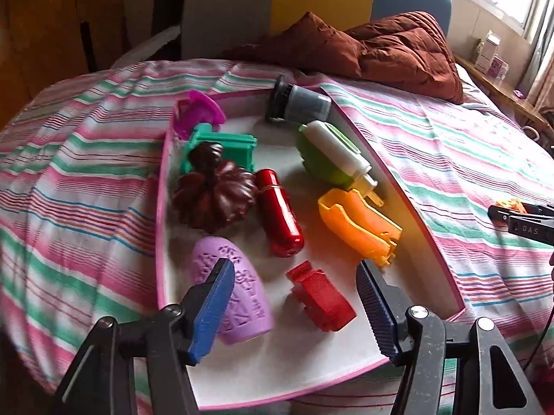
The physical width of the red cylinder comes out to 0.024 m.
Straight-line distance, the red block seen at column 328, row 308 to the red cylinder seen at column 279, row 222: 0.070 m.
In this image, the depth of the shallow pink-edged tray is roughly 0.129 m.
